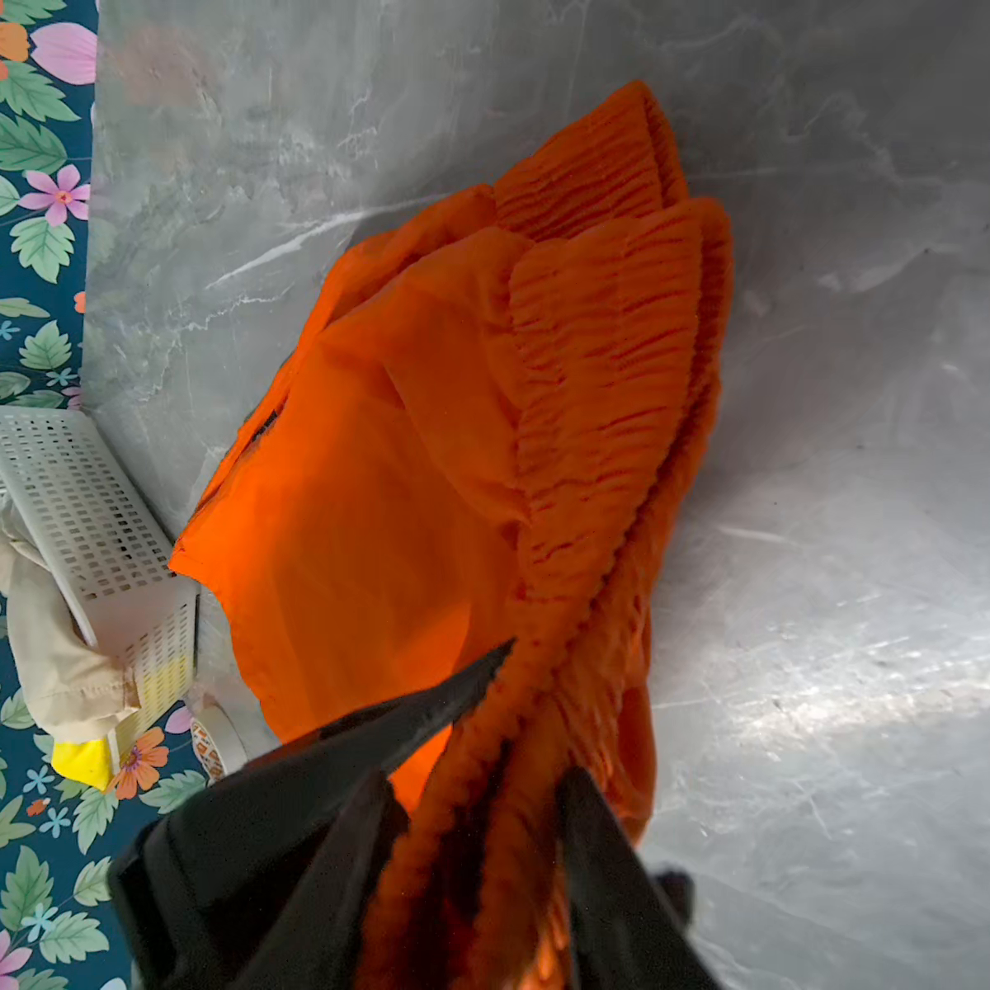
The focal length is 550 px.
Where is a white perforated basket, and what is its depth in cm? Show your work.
Pixel: (45, 462)
Opposite edges: (25, 408), (170, 705)
Size in the image = sqrt((170 - 25)^2 + (705 - 408)^2) = 331 px
True size: about 33.9 cm
Distance from the camera = focal length * true size / size in the image = 550 * 33.9 / 331 = 56.3 cm
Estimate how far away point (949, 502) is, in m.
0.138
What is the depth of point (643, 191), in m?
0.153
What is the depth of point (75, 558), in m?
0.492
